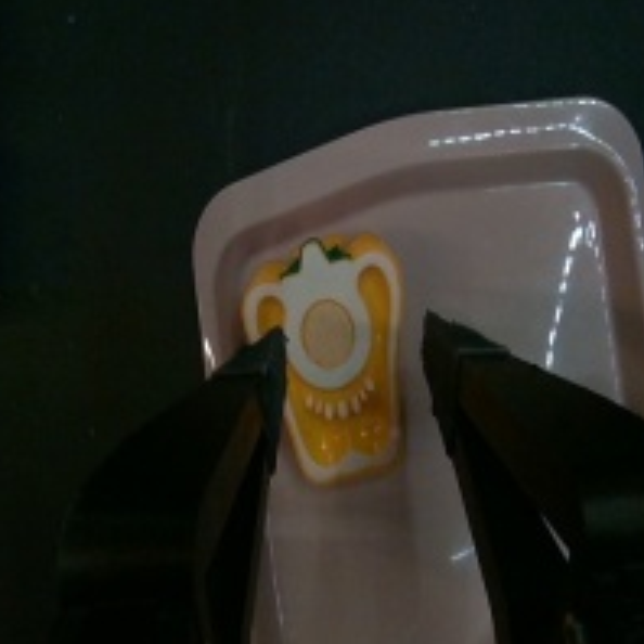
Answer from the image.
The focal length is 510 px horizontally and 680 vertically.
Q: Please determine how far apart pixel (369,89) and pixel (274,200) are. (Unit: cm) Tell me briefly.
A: About 4.6 cm apart.
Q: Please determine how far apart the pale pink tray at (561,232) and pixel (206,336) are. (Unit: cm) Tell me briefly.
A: About 12.5 cm apart.
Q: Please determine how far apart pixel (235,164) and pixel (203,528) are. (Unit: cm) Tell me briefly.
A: About 13.0 cm apart.
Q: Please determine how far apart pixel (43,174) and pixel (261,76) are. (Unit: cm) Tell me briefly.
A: About 8.8 cm apart.
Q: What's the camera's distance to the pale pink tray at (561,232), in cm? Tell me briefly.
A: 17.1 cm.
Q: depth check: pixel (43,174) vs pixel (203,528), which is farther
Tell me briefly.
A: That's pixel (43,174).
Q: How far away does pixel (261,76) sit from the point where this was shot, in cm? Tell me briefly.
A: 18.5 cm, roughly.
